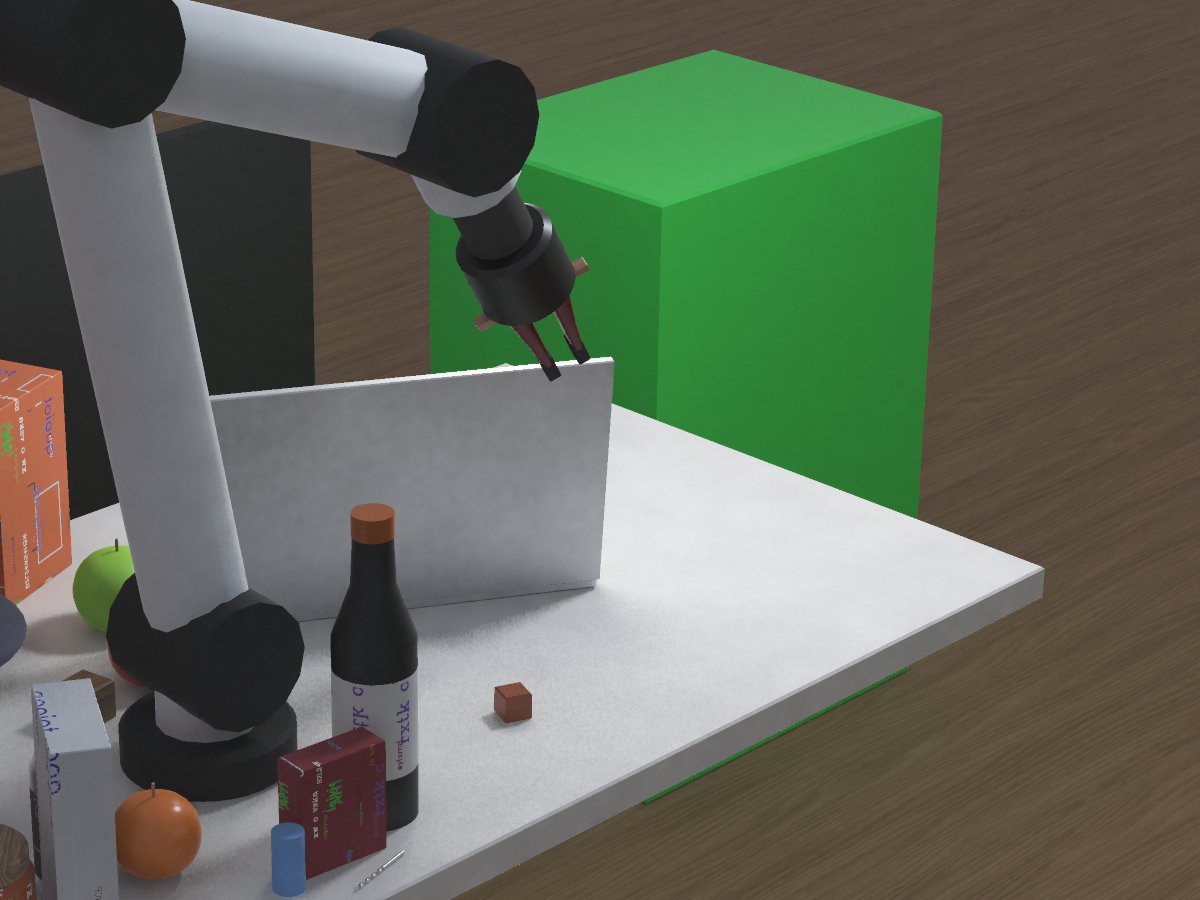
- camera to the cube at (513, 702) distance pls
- 2.37 m
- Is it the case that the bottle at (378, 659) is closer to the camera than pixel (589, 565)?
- yes
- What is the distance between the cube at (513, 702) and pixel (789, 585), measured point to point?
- 0.33 m
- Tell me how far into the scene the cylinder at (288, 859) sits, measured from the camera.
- 2.14 m
